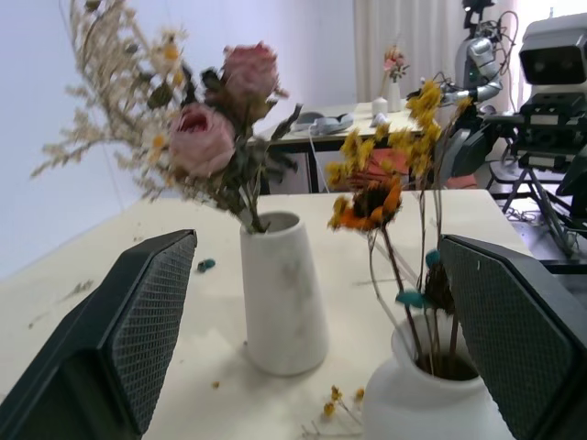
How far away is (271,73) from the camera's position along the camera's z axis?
23.3cm

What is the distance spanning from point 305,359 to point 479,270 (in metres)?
0.272

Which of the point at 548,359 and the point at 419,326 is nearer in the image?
the point at 548,359

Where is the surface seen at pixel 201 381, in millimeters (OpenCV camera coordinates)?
(-86, 152, 340)

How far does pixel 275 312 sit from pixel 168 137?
16.4 centimetres

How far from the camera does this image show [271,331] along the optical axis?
1.035ft

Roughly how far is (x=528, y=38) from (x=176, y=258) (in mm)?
295

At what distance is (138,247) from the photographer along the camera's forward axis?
0.084 meters

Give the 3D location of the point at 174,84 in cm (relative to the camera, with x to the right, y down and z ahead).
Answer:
(-7.5, -8.7, 23.0)

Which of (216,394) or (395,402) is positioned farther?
(216,394)

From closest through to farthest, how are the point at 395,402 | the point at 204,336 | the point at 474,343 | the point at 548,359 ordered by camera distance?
the point at 548,359 → the point at 474,343 → the point at 395,402 → the point at 204,336

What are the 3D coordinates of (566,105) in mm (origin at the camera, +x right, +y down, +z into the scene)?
(200, -84, 260)

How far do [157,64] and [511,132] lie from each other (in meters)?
0.272

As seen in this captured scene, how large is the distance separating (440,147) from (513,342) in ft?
0.506

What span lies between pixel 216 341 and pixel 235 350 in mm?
27

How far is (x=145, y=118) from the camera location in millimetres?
242

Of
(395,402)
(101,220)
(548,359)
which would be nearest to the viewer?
(548,359)

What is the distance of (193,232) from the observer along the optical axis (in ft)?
0.346

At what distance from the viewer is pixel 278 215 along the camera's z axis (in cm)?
32.5

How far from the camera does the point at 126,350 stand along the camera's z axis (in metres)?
0.063

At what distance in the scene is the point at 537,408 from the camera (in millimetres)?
64

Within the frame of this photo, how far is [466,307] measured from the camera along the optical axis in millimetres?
90

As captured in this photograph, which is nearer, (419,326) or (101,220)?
(419,326)
